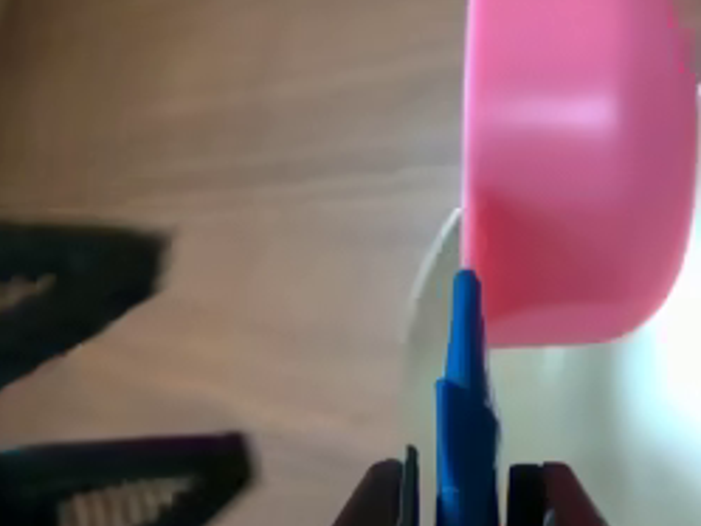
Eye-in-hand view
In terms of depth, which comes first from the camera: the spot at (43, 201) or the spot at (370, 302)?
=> The spot at (370, 302).
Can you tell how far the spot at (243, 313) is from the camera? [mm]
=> 535 mm.
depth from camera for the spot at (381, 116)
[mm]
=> 492 mm.
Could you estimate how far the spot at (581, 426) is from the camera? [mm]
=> 319 mm.
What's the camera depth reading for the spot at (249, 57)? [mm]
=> 591 mm.
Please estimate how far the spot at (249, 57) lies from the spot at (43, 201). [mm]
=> 239 mm.
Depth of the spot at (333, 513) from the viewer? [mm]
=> 454 mm.
